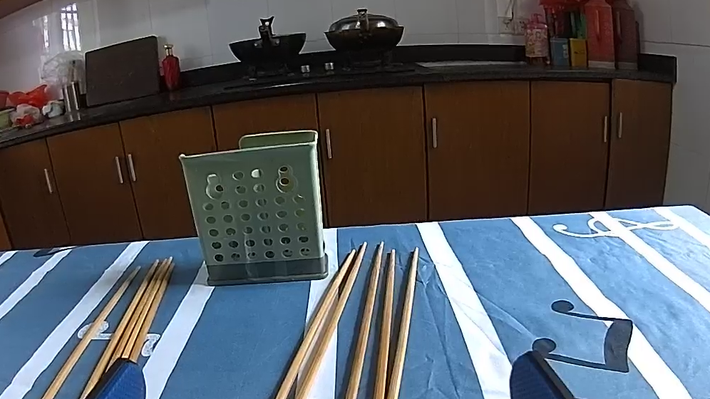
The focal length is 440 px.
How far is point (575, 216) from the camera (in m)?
0.56
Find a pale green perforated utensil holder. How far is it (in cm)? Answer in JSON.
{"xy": [256, 196], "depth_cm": 42.4}
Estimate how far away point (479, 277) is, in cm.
43.5
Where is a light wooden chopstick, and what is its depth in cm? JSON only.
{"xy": [410, 286], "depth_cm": 42.2}
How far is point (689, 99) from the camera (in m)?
1.32
